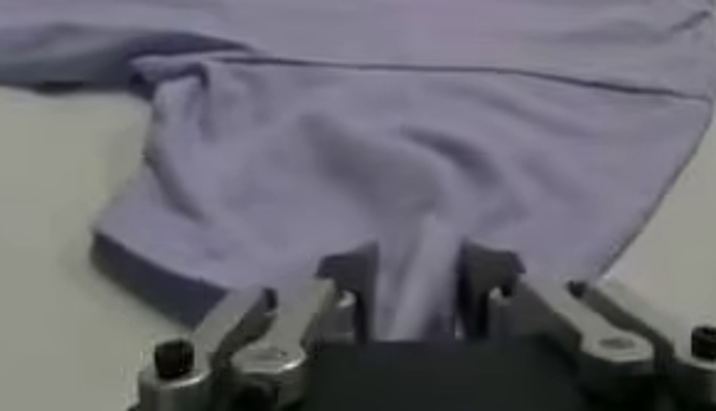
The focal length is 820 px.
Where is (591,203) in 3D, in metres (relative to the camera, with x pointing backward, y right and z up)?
(-0.265, 0.078, 0.001)

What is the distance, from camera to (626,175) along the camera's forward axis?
0.28 meters

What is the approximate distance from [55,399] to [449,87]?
177 millimetres

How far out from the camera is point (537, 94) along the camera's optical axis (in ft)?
1.03

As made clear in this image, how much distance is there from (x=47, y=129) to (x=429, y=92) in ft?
0.48

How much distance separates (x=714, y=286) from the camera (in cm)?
23.8

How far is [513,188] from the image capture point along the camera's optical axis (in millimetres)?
266

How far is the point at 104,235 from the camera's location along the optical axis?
253mm

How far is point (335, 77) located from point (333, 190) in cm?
7.2

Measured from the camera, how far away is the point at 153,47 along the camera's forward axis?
0.35 meters

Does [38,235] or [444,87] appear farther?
[444,87]

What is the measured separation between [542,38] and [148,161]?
0.580 ft

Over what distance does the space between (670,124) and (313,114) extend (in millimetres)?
136

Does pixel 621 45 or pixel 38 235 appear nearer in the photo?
pixel 38 235

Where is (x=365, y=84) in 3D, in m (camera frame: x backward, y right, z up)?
(-0.319, 0.004, 0.047)

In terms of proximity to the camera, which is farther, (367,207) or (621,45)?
(621,45)

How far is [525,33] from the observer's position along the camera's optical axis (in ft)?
1.16

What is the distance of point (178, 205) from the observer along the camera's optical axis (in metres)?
0.26

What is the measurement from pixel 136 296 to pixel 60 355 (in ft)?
0.09

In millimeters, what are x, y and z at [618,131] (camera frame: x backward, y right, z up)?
(-297, 98, 28)

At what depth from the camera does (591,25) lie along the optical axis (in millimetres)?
361
